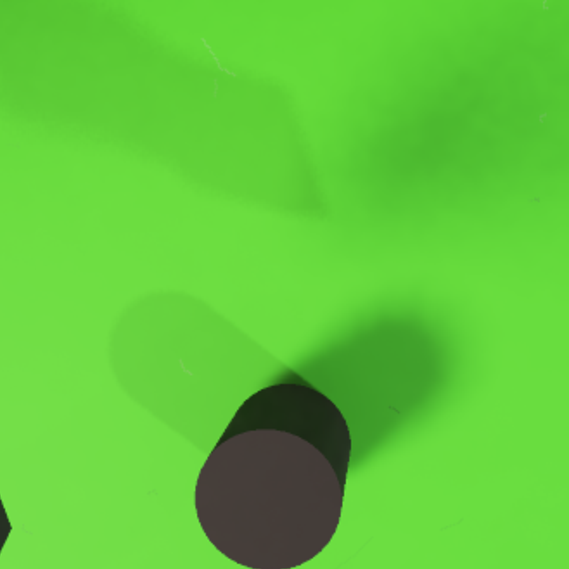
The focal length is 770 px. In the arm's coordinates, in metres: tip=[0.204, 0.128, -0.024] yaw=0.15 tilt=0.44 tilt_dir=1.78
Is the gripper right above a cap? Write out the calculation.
Cap: at (275, 479)
Where the gripper would land: (331, 359)
Offset right in the image ≈ -0.007 m
Offset up in the image ≈ -0.014 m
Image right, in the arm's axes = (cos(yaw), sin(yaw)) = (cos(0.15), sin(0.15)) = (0.989, 0.149)
Image up, in the arm's axes = (-sin(yaw), cos(yaw)) = (-0.149, 0.989)
Move = offset right · image right + offset up · image up = -0.007 · (0.989, 0.149) + (-0.014) · (-0.149, 0.989) = (-0.005, -0.015) m
Target = tip + move = (0.204, 0.128) + (-0.005, -0.015) = (0.199, 0.113) m
Length of the move = √((-0.005)² + (-0.015)²) = 0.016 m
Lined up (within 0.02 m)? 0.016 < 0.02, so yes
